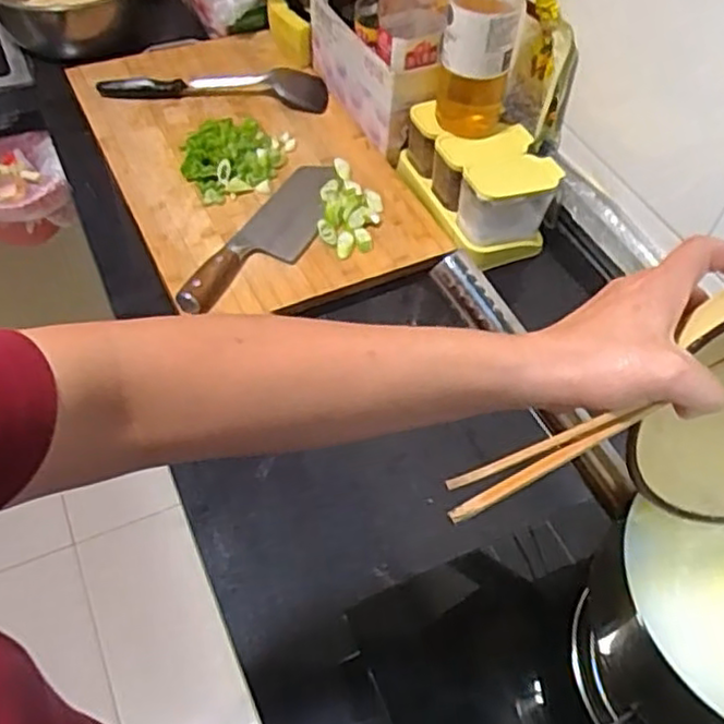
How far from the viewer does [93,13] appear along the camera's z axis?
1025 millimetres

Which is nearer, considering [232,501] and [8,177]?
[232,501]

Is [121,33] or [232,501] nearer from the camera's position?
[232,501]

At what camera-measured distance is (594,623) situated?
22.08 inches

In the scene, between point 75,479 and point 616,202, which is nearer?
point 75,479

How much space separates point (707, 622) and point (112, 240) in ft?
3.06

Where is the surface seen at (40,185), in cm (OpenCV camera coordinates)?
(-44.4, -24.4, 101.3)

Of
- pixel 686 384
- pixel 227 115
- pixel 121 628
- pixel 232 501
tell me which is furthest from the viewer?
pixel 121 628

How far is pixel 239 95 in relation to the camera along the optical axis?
100.2 cm

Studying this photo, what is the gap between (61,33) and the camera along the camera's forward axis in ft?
3.39

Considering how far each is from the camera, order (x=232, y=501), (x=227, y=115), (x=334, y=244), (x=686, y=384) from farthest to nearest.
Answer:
(x=227, y=115) → (x=334, y=244) → (x=232, y=501) → (x=686, y=384)

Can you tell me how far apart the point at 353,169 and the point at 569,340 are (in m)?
0.64

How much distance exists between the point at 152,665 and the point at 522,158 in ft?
3.48

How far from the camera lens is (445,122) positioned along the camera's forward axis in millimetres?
898

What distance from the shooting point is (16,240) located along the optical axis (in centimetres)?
108.0

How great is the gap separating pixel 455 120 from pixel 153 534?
944 millimetres

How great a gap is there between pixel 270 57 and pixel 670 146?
1.831 ft

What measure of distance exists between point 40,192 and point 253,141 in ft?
1.03

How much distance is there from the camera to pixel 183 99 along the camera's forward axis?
0.99 meters

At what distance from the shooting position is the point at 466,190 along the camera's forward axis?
33.26 inches

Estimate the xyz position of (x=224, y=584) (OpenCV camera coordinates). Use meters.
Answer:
(-0.122, 0.198, 0.649)

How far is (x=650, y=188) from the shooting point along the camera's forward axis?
0.96 metres

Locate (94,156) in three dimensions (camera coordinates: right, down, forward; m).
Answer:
(-0.386, -0.297, 1.056)
